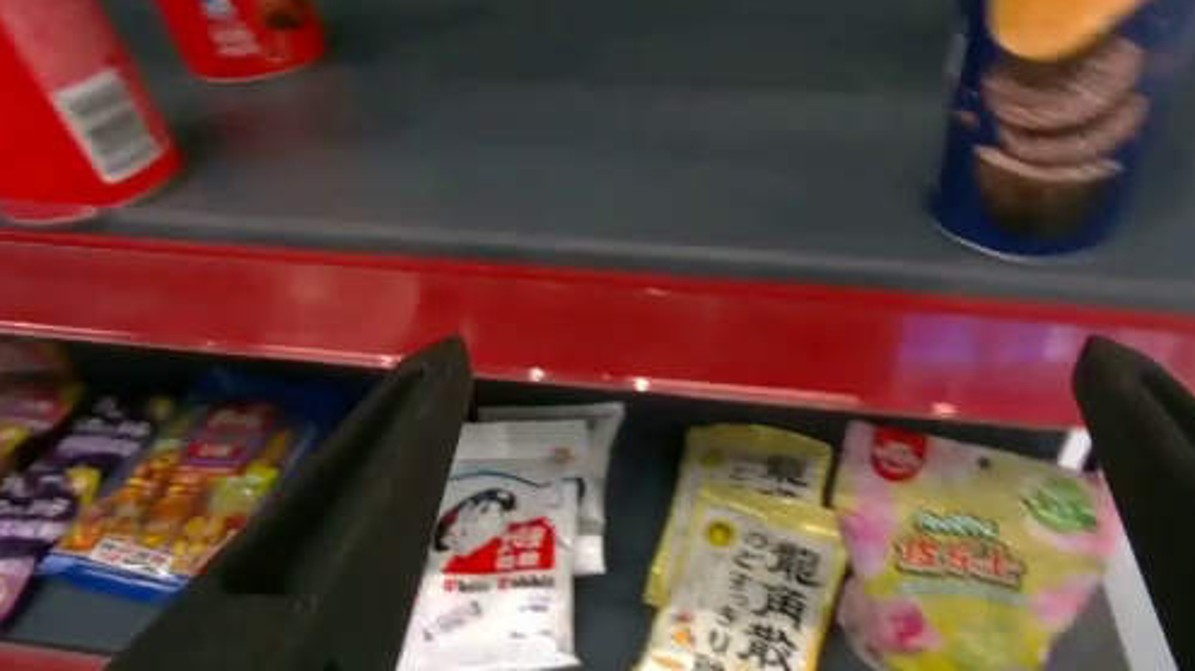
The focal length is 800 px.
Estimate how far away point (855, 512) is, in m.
0.535
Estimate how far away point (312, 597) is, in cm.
7.8
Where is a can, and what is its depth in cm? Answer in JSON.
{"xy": [235, 1], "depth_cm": 36.6}
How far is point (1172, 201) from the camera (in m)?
0.284
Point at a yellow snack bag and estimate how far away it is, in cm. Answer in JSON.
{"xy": [735, 645], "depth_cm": 60.2}
